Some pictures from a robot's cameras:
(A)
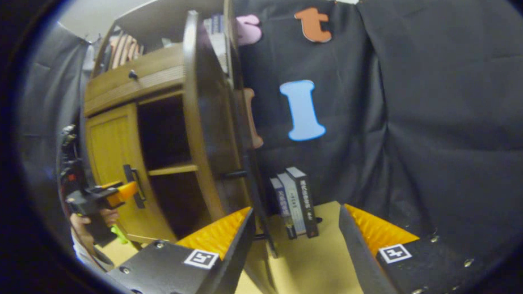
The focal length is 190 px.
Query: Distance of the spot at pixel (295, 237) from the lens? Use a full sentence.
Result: The estimated depth of the spot at pixel (295, 237) from the camera is 557 mm.
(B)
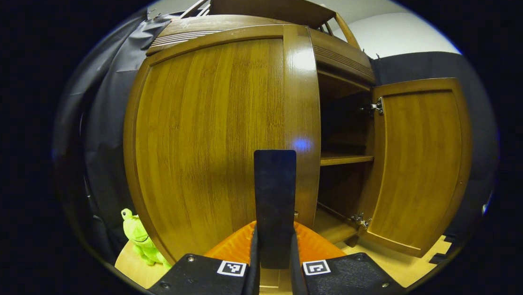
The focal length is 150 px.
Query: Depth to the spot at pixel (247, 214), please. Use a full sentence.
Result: Seen from the camera, the spot at pixel (247, 214) lies at a depth of 134 mm.
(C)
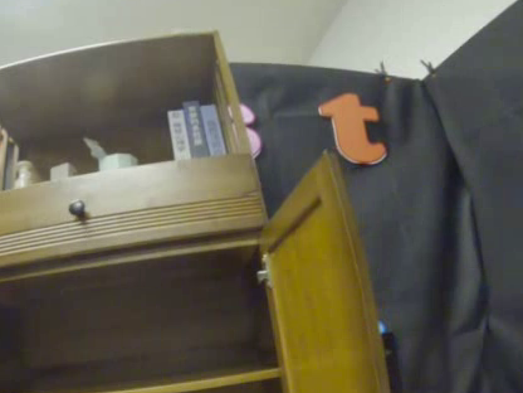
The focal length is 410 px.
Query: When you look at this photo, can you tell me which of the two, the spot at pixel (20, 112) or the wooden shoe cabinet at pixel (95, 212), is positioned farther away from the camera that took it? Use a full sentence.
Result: Comparing how far the spot at pixel (20, 112) and the wooden shoe cabinet at pixel (95, 212) are from the camera, the farther is the spot at pixel (20, 112).
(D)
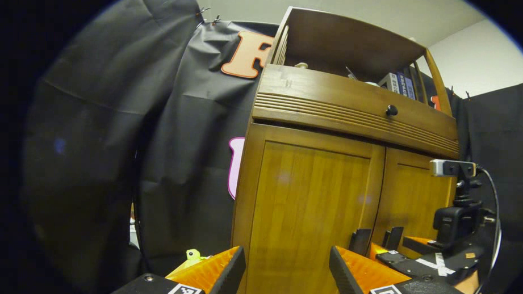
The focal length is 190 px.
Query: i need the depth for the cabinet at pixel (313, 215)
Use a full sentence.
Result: From the lens, the cabinet at pixel (313, 215) is about 285 mm away.
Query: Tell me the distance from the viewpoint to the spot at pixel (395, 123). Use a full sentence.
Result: The photo places the spot at pixel (395, 123) at a depth of 308 mm.
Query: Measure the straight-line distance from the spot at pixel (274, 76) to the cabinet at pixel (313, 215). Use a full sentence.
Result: A string stretched from the spot at pixel (274, 76) to the cabinet at pixel (313, 215) would measure 313 mm.
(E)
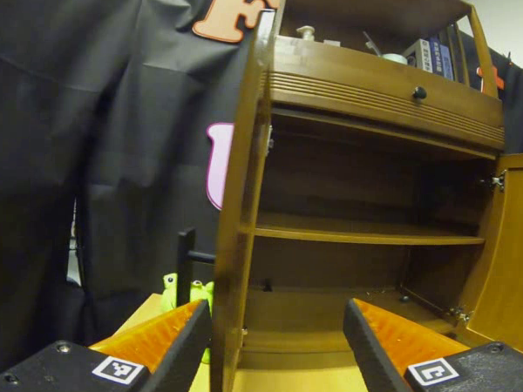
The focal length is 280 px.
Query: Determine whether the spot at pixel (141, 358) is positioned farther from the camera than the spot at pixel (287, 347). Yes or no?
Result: No.
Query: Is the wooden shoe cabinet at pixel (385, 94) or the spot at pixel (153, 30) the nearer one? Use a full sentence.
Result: Comparing the wooden shoe cabinet at pixel (385, 94) and the spot at pixel (153, 30), the smaller distance from the camera belongs to the wooden shoe cabinet at pixel (385, 94).
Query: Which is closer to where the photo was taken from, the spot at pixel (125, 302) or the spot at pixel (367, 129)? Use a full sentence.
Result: Between the spot at pixel (367, 129) and the spot at pixel (125, 302), the nearer to the camera turns out to be the spot at pixel (367, 129).
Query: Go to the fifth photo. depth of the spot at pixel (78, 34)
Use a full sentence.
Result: The distance between the lens and the spot at pixel (78, 34) is 445 mm.
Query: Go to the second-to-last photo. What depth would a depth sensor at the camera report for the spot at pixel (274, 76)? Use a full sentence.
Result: Relative to the camera, the spot at pixel (274, 76) sits at a depth of 348 mm.
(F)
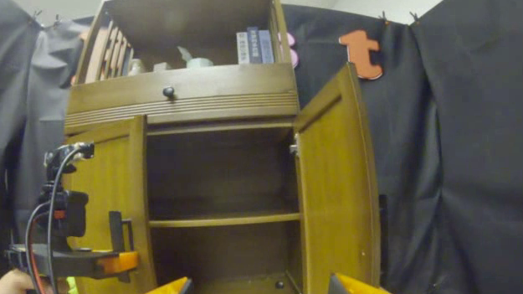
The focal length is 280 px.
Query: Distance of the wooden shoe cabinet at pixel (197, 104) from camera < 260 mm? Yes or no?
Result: No.
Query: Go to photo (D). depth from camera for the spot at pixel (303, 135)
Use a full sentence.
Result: The distance between the lens and the spot at pixel (303, 135) is 316 mm.
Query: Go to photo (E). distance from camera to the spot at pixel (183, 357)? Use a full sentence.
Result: Along the camera's viewing axis, the spot at pixel (183, 357) is 91 mm out.
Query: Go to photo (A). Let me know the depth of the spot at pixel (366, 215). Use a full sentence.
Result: The spot at pixel (366, 215) appears at a camera distance of 107 mm.
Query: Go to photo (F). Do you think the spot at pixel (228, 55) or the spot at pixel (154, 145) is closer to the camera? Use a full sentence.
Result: Measured from the camera, the closer of the spot at pixel (228, 55) and the spot at pixel (154, 145) is the spot at pixel (154, 145).
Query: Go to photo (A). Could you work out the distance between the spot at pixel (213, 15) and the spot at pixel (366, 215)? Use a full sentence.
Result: The straight-line distance between the spot at pixel (213, 15) and the spot at pixel (366, 215) is 910 mm.
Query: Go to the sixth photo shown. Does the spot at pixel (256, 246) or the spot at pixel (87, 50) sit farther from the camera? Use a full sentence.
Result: Of the two, the spot at pixel (256, 246) and the spot at pixel (87, 50), the farther is the spot at pixel (256, 246).
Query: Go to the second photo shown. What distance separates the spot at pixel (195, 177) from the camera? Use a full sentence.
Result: The spot at pixel (195, 177) sits 129 mm from the camera.
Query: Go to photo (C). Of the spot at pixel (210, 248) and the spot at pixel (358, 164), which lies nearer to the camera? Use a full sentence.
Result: For the spot at pixel (210, 248) versus the spot at pixel (358, 164), closer to the camera is the spot at pixel (210, 248).
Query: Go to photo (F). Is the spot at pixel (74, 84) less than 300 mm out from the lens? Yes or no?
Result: No.
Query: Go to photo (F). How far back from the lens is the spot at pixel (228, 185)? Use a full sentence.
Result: The spot at pixel (228, 185) is at a depth of 886 mm.
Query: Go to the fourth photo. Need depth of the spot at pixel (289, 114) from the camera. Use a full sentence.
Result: From where the picture was taken, the spot at pixel (289, 114) is about 320 mm away.
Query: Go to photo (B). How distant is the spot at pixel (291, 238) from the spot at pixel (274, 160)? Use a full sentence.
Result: The estimated distance from the spot at pixel (291, 238) to the spot at pixel (274, 160) is 72 mm.
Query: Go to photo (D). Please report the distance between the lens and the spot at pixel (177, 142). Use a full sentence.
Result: The camera's distance to the spot at pixel (177, 142) comes out to 586 mm.
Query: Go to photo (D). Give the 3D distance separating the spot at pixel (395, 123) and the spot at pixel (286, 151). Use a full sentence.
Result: Measured in 3D, the distance from the spot at pixel (395, 123) to the spot at pixel (286, 151) is 248 mm.
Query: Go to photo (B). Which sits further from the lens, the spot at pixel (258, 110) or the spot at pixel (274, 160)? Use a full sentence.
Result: Given the spot at pixel (274, 160) and the spot at pixel (258, 110), the farther one from the lens is the spot at pixel (258, 110).
